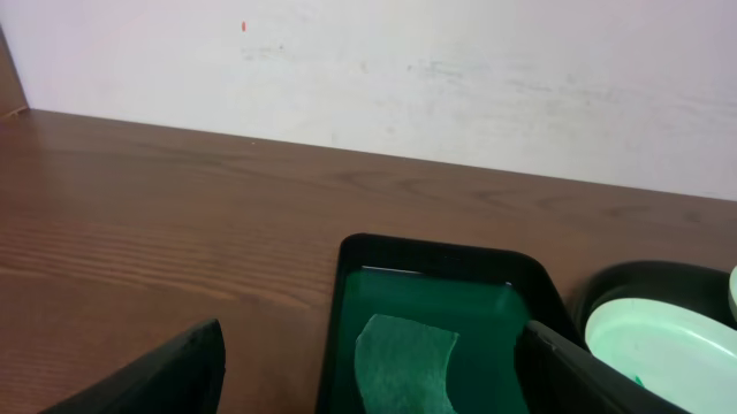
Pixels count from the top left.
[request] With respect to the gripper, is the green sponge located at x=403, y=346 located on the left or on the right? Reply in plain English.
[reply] With the gripper as reference, the green sponge located at x=403, y=346 sits to the right.
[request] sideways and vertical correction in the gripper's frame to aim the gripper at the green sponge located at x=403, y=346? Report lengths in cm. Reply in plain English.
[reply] The alignment correction needed for the green sponge located at x=403, y=346 in the end effector's frame is 2.3 centimetres right and 12.8 centimetres down.
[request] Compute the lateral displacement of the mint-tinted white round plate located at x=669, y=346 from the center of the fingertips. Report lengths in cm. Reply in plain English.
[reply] The arm's lateral step to align the jaws with the mint-tinted white round plate located at x=669, y=346 is 25.6 centimetres right.
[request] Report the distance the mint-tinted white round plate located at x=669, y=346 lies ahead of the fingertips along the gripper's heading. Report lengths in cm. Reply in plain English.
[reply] In the pointing direction, the distance still to close between the jaws and the mint-tinted white round plate located at x=669, y=346 is 16.2 centimetres.
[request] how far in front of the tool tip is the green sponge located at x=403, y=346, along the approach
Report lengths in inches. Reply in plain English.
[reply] For the fingertips to be even with the green sponge located at x=403, y=346, the arm must advance 4.7 inches.
